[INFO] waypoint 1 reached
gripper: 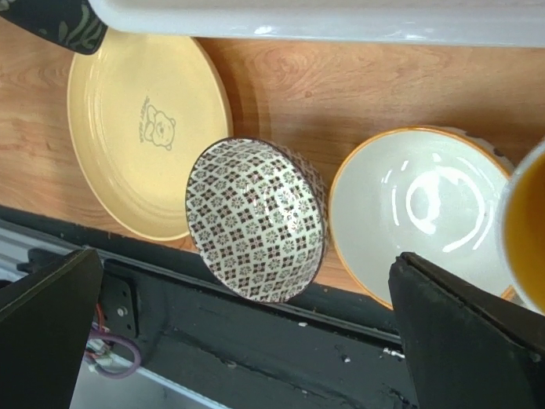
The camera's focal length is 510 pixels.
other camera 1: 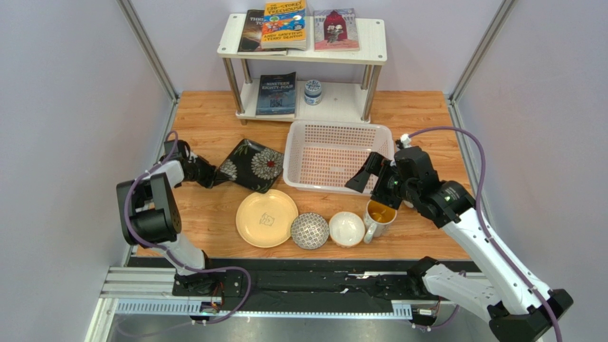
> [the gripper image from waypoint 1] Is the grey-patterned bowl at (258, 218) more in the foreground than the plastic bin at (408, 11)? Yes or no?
no
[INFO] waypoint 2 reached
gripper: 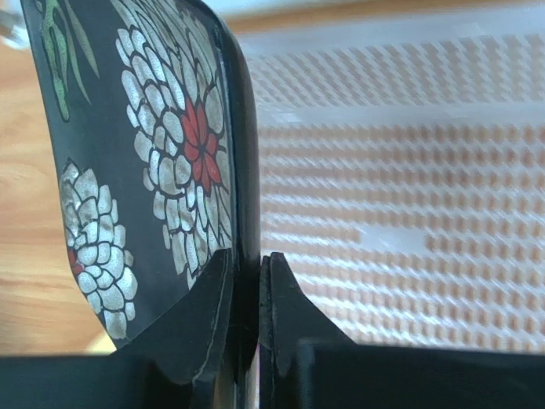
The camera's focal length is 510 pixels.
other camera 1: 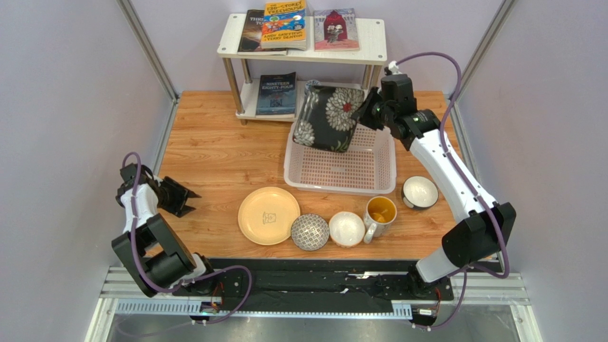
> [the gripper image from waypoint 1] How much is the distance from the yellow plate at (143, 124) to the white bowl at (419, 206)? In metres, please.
0.267
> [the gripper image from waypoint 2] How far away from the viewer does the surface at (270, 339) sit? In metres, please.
0.085
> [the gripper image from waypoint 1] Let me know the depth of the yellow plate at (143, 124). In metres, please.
0.462
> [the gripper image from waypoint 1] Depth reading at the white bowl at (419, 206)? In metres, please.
0.315
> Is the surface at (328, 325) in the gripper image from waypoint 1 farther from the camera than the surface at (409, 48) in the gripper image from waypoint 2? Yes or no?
yes
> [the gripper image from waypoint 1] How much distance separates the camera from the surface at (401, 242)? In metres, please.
0.322
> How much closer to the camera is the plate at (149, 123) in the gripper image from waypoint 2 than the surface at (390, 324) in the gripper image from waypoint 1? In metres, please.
0.224
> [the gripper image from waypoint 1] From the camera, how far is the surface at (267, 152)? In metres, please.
0.314
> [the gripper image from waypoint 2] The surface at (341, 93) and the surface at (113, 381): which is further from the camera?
surface at (341, 93)
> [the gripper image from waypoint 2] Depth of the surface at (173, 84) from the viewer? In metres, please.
0.146
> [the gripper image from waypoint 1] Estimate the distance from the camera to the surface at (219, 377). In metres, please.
0.491
